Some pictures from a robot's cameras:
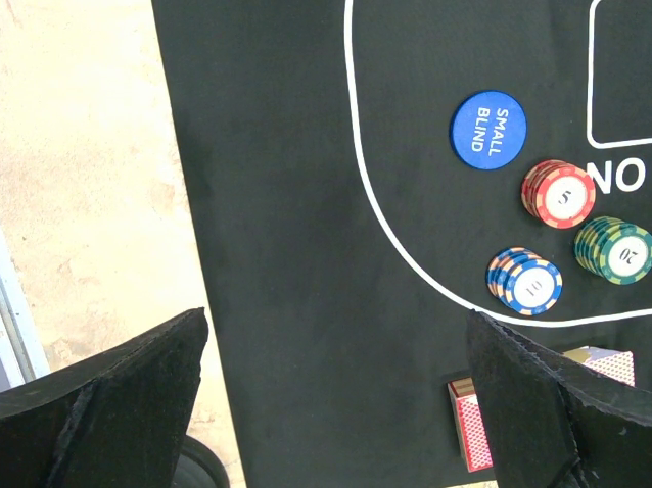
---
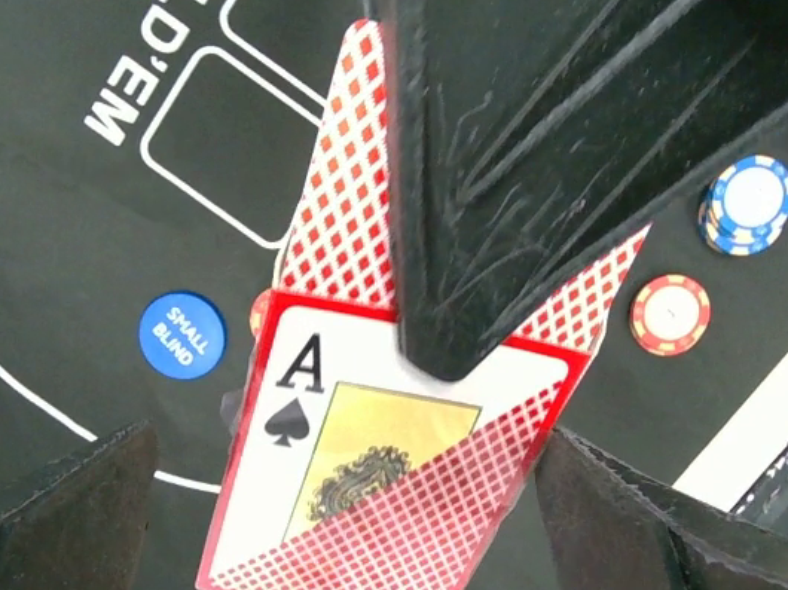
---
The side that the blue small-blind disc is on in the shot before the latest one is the right.
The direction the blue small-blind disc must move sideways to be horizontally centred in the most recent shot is right.
